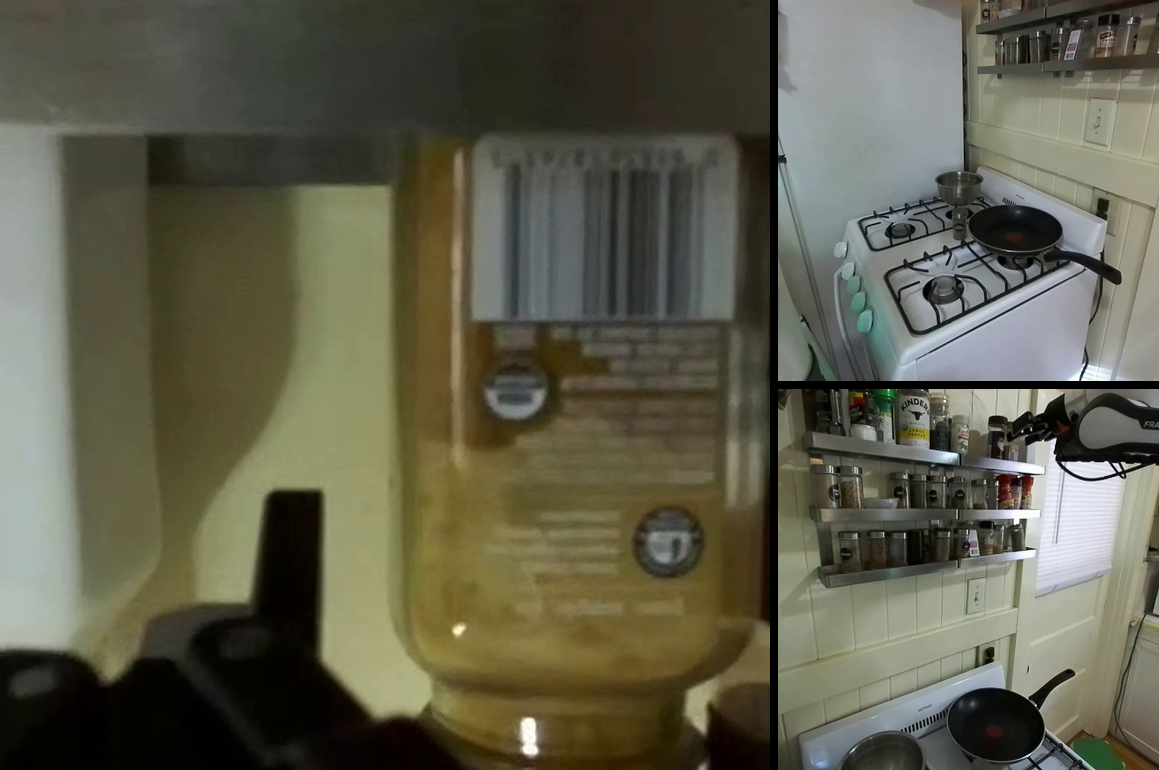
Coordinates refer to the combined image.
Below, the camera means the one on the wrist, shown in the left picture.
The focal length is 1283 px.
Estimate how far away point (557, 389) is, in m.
0.17
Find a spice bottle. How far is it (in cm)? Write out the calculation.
Position in the image: (580, 461)
Edges: (402, 489), (739, 482)
Size in pixels = sqrt((739 - 402)^2 + (489 - 482)^2) = 337 px
Actual size: about 4.6 cm
Depth = focal length * actual size / size in pixels = 1283 * 4.6 / 337 = 17.5 cm
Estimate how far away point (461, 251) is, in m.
0.17
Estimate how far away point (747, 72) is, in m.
0.15
